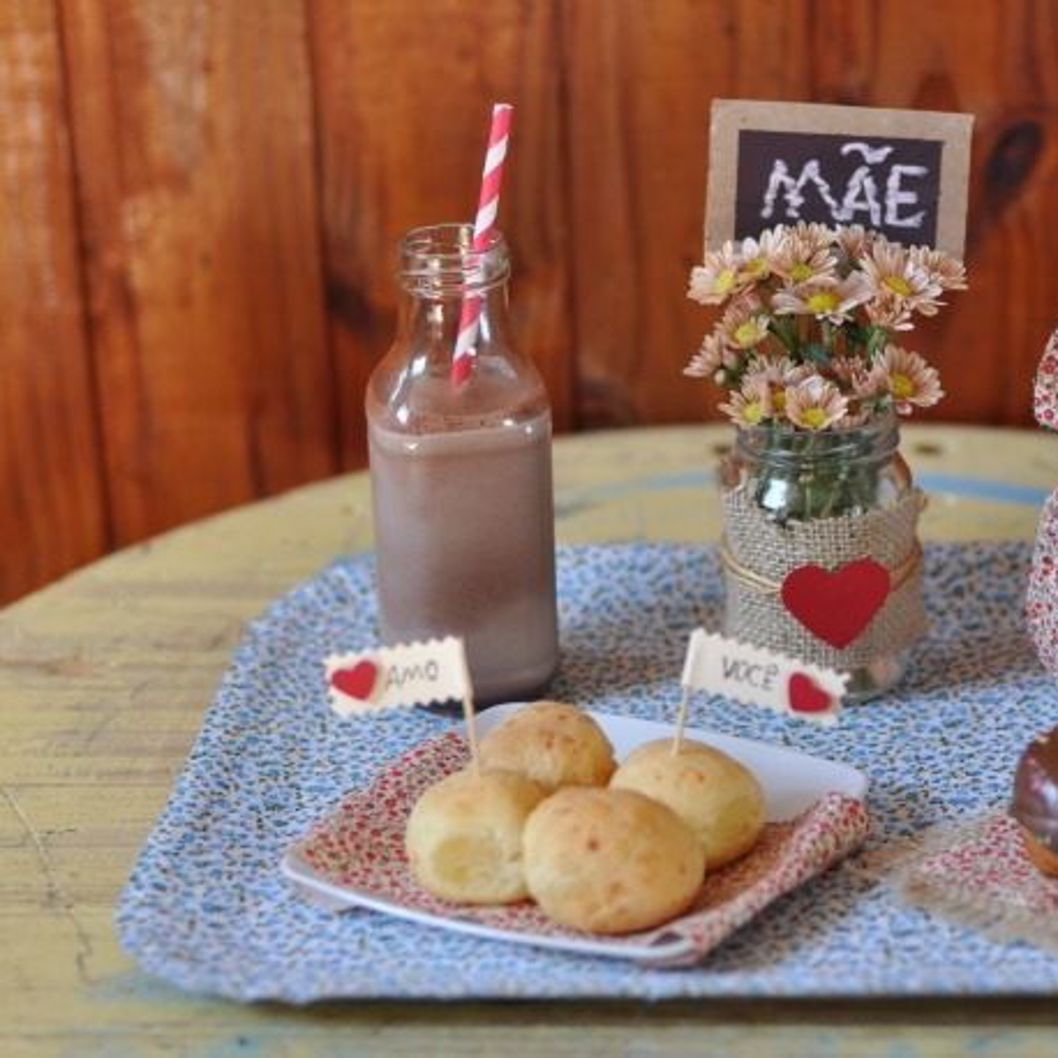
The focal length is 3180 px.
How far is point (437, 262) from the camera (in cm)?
107.8
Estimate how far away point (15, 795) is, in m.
1.063
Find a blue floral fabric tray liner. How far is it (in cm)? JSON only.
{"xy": [895, 744], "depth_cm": 109.5}
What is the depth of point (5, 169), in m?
1.455
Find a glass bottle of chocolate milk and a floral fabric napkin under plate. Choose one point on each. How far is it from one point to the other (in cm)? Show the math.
Glass bottle of chocolate milk: at (463, 474), depth: about 109.1 cm
Floral fabric napkin under plate: at (682, 941), depth: about 94.3 cm
Offset in the image plane: about 16.2 cm
Depth offset = 109.1 - 94.3 = 14.8 cm
Total distance = sqrt(offset in the image plane^2 + depth offset^2) = sqrt(16.2^2 + 14.8^2) = 21.9 cm
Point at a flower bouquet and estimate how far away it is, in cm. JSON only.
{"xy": [821, 437], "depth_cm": 109.2}
